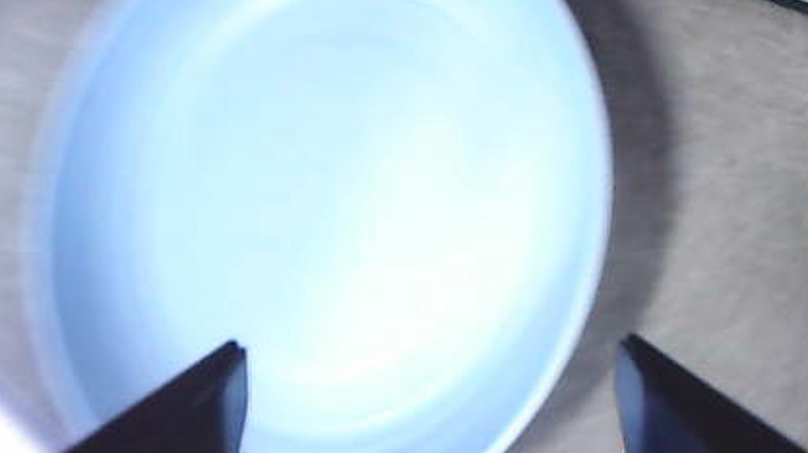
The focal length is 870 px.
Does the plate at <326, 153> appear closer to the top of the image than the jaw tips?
Yes
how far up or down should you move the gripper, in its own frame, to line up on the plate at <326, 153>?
3.1 centimeters down
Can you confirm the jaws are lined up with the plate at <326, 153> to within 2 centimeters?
No
